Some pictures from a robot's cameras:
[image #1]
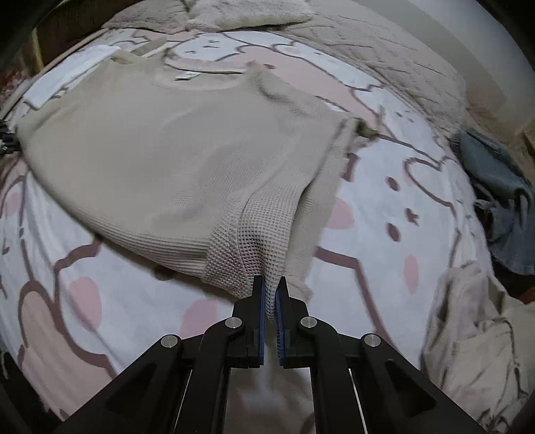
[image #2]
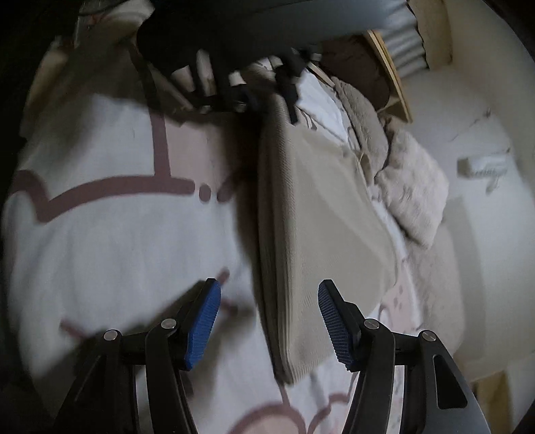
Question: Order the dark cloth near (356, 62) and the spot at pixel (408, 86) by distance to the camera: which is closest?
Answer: The dark cloth near (356, 62).

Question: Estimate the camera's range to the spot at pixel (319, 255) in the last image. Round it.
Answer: 7 inches.

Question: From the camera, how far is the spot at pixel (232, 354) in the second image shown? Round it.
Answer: 4 inches.

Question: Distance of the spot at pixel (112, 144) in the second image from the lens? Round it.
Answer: 4 inches.

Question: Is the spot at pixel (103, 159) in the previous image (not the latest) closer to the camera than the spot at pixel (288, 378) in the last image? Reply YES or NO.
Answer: NO.

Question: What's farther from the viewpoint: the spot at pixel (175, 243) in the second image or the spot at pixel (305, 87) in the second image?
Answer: The spot at pixel (305, 87) in the second image.

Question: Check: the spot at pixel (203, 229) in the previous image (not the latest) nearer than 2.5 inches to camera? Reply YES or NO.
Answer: NO.

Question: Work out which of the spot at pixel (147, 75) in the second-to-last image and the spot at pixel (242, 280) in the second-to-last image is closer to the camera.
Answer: The spot at pixel (242, 280) in the second-to-last image.

